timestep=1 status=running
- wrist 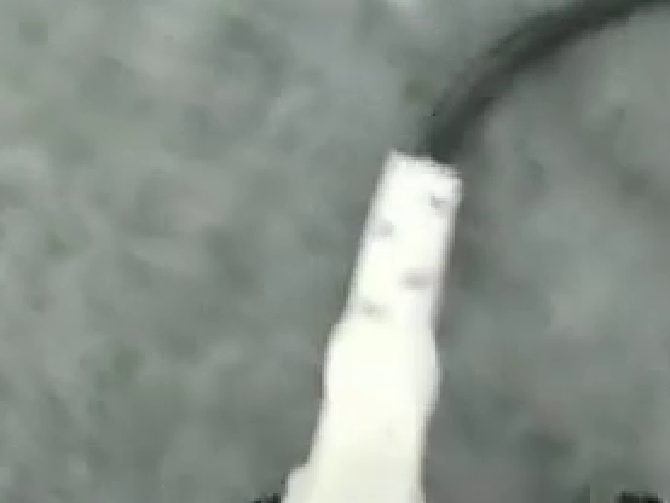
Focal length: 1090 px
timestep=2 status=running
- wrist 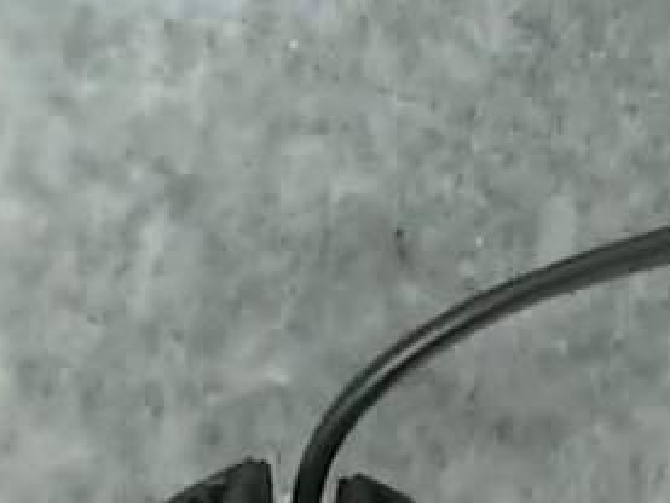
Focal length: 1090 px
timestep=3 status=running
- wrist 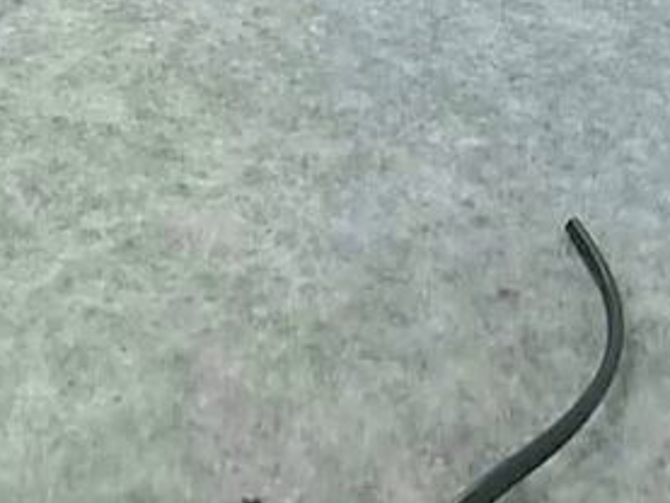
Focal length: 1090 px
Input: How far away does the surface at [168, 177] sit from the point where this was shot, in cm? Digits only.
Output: 27.0
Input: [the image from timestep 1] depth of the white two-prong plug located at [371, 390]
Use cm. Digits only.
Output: 10.0
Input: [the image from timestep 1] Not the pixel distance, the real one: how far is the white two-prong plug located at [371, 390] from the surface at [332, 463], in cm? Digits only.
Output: 0.8
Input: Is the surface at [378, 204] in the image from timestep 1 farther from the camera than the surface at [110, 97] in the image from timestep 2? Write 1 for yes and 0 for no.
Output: 0
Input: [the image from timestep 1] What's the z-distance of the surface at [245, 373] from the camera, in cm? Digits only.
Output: 11.6
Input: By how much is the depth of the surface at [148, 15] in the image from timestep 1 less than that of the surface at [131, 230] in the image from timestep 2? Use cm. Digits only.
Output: 4.0
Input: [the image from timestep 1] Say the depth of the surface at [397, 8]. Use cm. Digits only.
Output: 10.3
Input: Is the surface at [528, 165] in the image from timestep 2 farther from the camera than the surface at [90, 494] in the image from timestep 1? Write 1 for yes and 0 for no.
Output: 1
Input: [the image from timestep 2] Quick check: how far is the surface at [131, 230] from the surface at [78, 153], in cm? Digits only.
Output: 1.2
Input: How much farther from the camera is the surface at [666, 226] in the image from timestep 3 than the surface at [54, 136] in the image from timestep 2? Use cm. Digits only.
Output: 12.3
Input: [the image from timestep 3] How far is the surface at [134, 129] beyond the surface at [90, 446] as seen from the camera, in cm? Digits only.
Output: 6.4
